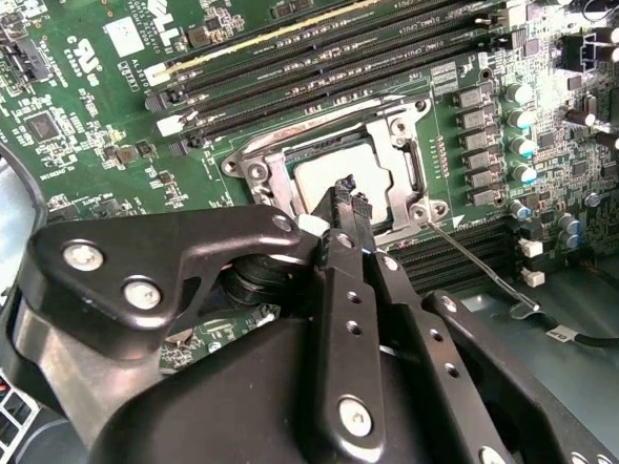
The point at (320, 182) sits 7.9 inches from the camera.
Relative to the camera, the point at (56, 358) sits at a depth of 2.7 inches.
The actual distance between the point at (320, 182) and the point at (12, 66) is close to 5.6 inches.
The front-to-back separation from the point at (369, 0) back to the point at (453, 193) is 1.7 inches.
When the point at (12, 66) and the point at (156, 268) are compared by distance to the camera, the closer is the point at (156, 268).
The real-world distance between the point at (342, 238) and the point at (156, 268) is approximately 2.4 inches.
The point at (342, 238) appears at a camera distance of 4.9 inches.
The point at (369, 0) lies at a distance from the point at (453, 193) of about 4.0 inches.
